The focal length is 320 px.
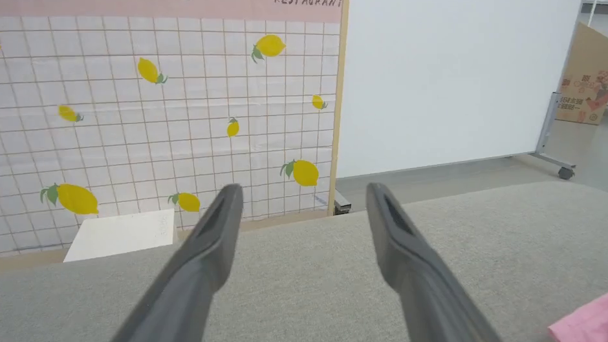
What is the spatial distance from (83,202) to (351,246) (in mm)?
682

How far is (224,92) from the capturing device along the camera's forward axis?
74.0 centimetres

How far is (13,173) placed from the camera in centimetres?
64.9

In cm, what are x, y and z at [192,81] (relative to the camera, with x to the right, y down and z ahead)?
(-25.2, -20.2, 70.7)

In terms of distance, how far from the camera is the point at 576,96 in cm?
224.3

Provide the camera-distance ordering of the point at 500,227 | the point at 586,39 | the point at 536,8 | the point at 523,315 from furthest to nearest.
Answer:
the point at 586,39 > the point at 536,8 > the point at 500,227 > the point at 523,315

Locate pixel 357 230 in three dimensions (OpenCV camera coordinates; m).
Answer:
(0.063, 0.072, 0.391)

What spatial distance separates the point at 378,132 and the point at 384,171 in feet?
0.546

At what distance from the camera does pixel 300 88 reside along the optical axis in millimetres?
796

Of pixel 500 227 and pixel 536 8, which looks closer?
pixel 500 227

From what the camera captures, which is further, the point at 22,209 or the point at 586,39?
the point at 586,39

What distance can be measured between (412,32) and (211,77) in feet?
2.281

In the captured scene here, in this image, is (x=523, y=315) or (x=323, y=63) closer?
(x=523, y=315)

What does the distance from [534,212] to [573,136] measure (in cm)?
197.6

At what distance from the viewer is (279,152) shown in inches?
33.31

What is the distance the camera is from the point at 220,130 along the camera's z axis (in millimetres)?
770

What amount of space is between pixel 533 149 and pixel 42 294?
176.5cm

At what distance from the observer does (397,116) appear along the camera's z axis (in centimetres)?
115.2

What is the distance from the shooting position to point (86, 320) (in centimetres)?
25.2

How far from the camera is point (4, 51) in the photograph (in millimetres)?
565

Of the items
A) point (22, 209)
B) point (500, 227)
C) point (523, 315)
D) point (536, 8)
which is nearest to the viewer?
point (523, 315)

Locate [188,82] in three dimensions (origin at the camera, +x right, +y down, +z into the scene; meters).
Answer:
(-0.260, -0.199, 0.704)

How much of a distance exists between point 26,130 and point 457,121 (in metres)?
1.330
